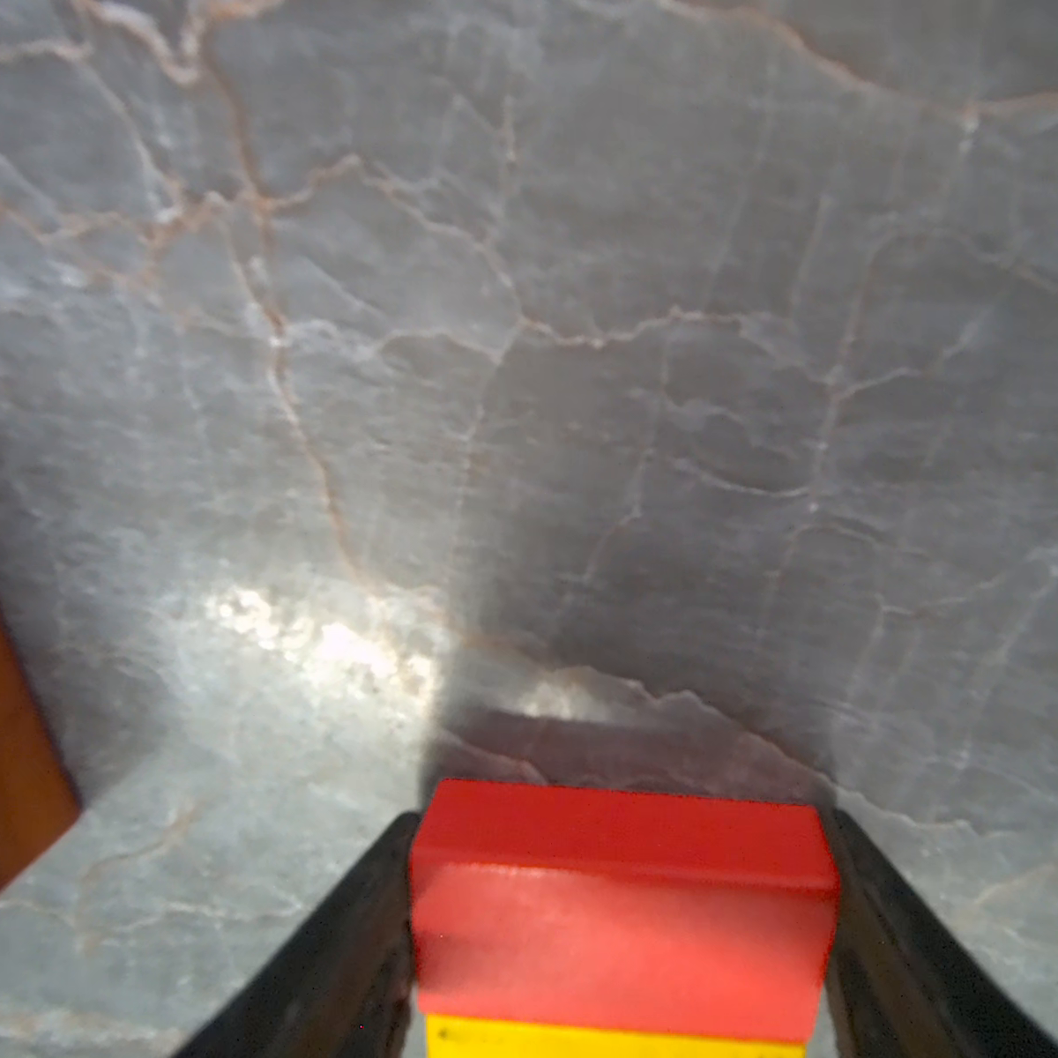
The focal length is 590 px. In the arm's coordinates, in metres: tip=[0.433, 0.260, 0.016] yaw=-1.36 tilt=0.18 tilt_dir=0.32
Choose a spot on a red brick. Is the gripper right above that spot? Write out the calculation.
Red brick: pixel (621, 935)
Spot straight below the gripper: (614, 857)
Gap right in the picture ≈ 0.001 m
Gap up in the picture ≈ 0.002 m
Picture right, in the arm's axes = (cos(yaw), sin(yaw)) = (cos(-1.36), sin(-1.36)) = (0.209, -0.978)
Picture up, in the arm's axes = (-sin(yaw), cos(yaw)) = (0.978, 0.209)
Move = gap right × picture right + gap up × picture up = 0.001 × (0.209, -0.978) + 0.002 × (0.978, 0.209) = (0.002, -0.001) m
New position = tip + move = (0.433, 0.260) + (0.002, -0.001) = (0.435, 0.259) m
Distance to move = √(0.002² + (-0.001)²) = 0.002 m
Lined up (within 0.02 m)? 0.002 < 0.02, so yes
